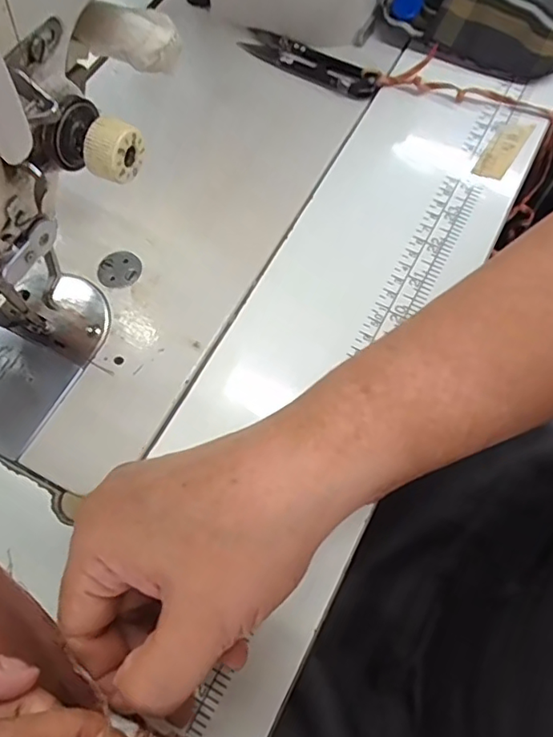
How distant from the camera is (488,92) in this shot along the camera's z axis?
0.365m

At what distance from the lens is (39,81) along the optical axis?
7.19 inches

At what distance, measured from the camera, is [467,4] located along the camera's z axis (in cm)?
39.1

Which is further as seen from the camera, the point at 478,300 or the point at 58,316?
the point at 58,316

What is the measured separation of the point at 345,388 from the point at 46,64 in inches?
5.66

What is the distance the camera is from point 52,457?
278 millimetres

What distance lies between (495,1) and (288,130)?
17.5 cm

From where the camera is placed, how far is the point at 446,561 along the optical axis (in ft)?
1.395

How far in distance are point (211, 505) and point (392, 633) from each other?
0.970 feet

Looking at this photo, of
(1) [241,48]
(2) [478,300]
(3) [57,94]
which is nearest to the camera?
(3) [57,94]

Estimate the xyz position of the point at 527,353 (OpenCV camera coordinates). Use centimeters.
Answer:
(9.0, -0.5, 20.5)

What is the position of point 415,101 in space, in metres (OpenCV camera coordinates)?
(0.090, -0.173, 0.369)

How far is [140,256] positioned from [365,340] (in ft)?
0.479

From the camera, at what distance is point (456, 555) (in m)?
0.424

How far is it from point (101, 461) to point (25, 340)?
0.081 metres

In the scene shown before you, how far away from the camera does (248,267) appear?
31.6 cm

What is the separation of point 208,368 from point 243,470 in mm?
121

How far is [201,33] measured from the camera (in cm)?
40.9

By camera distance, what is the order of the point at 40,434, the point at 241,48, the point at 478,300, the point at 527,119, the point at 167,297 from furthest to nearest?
the point at 241,48
the point at 527,119
the point at 167,297
the point at 40,434
the point at 478,300

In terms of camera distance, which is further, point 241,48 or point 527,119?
point 241,48

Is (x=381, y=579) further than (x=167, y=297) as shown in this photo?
Yes

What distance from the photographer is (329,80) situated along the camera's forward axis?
374 mm

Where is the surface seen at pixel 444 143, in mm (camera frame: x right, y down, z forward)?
(104, -140, 355)
